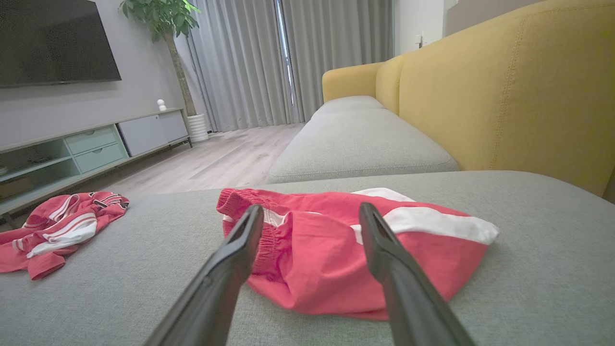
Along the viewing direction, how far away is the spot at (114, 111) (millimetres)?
Roughly 2393 millimetres from the viewpoint.
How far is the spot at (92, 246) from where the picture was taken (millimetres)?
The depth is 362 millimetres.
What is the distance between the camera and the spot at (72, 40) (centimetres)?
190.6 centimetres or so.
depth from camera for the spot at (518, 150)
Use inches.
20.6 inches or so.
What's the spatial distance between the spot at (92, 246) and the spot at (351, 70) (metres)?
It's about 2.803 metres.
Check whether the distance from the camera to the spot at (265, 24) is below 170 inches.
Yep.
